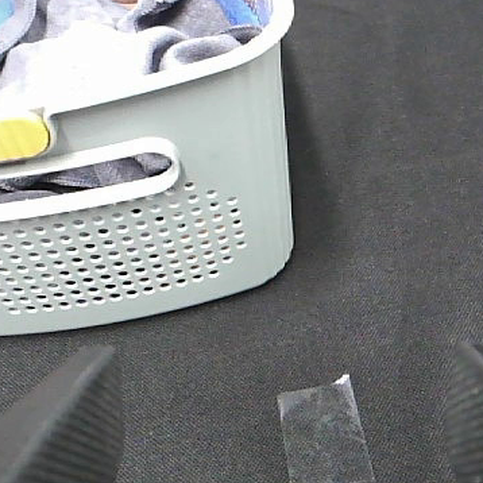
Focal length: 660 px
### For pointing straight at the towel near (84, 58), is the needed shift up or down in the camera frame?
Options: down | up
up

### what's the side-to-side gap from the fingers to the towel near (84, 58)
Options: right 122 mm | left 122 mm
left 122 mm

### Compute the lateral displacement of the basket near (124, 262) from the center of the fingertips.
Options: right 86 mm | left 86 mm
left 86 mm

